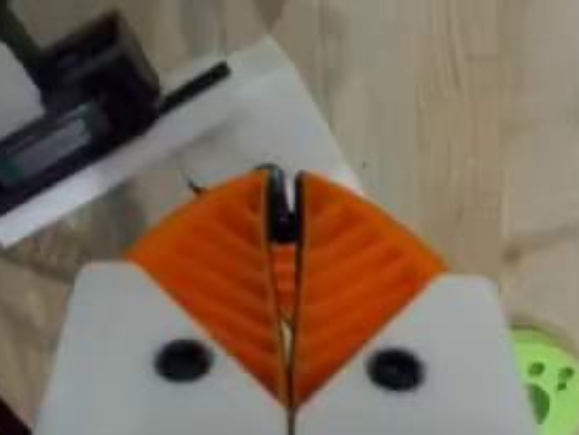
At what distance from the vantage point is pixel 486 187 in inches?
16.57

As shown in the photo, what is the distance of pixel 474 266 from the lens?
1.445 ft

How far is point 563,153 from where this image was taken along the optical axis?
1.374 feet

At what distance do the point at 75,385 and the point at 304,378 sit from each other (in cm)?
4.1

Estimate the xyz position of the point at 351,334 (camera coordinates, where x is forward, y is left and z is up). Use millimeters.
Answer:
(152, -12, -22)

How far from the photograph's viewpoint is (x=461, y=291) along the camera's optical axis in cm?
16.1

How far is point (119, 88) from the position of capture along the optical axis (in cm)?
18.1

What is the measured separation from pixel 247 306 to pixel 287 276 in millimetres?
13

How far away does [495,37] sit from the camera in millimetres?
386

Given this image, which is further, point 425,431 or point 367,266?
point 367,266

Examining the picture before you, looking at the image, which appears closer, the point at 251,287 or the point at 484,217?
the point at 251,287

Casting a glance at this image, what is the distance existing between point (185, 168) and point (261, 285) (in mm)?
53

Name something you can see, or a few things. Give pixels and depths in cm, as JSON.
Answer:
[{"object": "holder", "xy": [213, 122], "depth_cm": 19.0}]

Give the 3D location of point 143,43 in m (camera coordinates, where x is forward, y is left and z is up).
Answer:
(0.363, 0.070, 0.083)

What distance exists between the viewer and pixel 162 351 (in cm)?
14.3

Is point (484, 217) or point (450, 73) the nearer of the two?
point (450, 73)

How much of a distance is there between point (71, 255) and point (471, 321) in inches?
11.53

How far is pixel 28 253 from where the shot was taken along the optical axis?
401 mm
